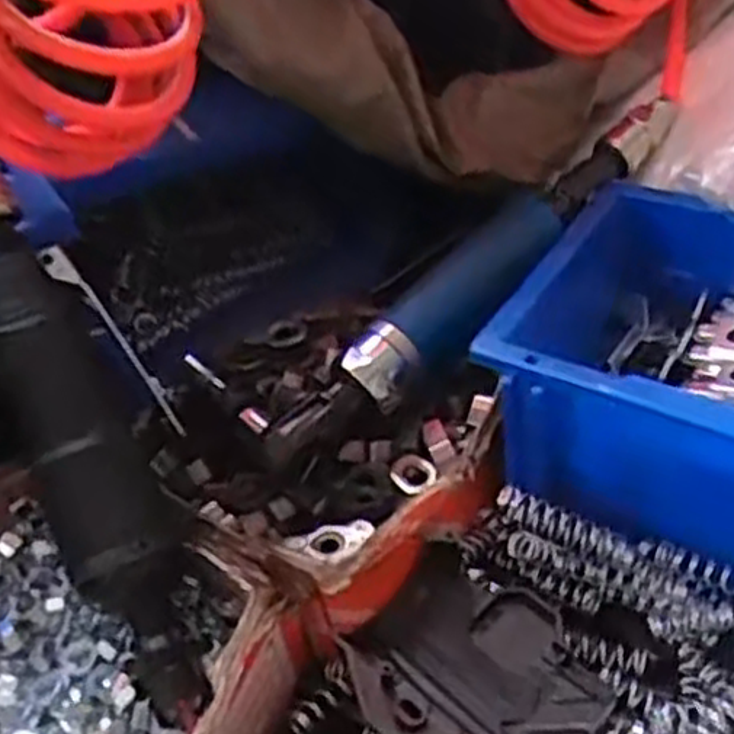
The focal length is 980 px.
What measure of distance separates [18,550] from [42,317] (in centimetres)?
10.9

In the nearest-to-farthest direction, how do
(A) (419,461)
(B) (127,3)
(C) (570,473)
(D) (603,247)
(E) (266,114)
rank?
(B) (127,3) → (C) (570,473) → (A) (419,461) → (D) (603,247) → (E) (266,114)

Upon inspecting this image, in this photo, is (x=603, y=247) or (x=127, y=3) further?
(x=603, y=247)

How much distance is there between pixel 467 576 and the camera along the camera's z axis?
1.287 ft

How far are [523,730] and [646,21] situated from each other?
1.173 ft

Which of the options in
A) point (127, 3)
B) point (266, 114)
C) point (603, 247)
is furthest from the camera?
point (266, 114)

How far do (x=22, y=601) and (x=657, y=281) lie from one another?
32.1 centimetres

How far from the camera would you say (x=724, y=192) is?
1.380 ft

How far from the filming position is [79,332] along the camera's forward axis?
395mm

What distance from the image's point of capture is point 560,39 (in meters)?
0.51

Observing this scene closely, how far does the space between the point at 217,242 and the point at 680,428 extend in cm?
36.0

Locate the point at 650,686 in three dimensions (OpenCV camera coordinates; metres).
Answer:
(0.110, 0.124, 0.366)

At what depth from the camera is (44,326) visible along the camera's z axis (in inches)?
15.31

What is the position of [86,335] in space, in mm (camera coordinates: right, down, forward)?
(-107, -12, 396)

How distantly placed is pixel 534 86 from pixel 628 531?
0.931 ft

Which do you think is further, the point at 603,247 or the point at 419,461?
the point at 603,247

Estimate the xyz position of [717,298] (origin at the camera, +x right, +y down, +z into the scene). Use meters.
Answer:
(0.164, -0.032, 0.450)

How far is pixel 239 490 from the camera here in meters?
0.43

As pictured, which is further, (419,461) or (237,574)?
(419,461)

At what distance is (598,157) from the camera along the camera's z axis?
485mm

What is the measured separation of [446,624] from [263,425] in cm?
11.7

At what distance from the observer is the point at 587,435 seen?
0.37 meters

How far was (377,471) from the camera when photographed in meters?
0.43
